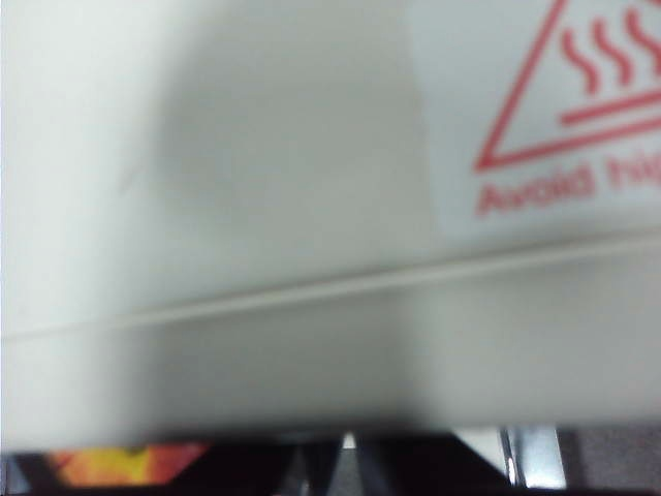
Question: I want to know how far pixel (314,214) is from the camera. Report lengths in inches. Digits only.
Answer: 3.0

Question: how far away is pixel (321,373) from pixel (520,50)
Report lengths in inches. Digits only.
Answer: 2.3

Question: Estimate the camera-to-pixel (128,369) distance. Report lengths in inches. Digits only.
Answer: 2.9

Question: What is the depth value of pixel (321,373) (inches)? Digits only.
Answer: 2.8

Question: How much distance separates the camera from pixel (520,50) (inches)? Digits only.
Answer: 2.8

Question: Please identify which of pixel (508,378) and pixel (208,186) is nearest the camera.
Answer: pixel (508,378)

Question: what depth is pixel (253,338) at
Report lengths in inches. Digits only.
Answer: 2.8

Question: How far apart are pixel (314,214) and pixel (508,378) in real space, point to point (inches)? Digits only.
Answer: 1.5

